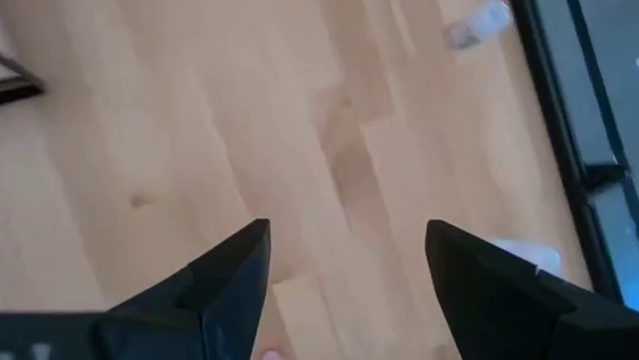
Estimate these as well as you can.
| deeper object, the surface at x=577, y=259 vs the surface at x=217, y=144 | the surface at x=577, y=259 |
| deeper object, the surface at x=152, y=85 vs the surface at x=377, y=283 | the surface at x=377, y=283 |
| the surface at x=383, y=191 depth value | 39 centimetres |
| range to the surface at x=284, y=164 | 36 centimetres |
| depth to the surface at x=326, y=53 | 38 centimetres |
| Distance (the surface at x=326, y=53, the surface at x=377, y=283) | 25 centimetres |
